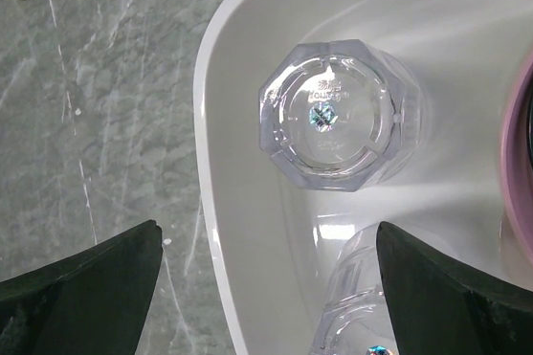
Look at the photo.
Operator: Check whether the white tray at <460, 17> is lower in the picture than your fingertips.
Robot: No.
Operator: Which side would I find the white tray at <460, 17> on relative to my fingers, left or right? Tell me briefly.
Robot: Right, no doubt.
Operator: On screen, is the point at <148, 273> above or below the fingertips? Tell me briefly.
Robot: The point at <148, 273> appears below the fingertips in the frame.
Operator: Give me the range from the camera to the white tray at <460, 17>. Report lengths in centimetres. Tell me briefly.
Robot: That's 20.8 cm.
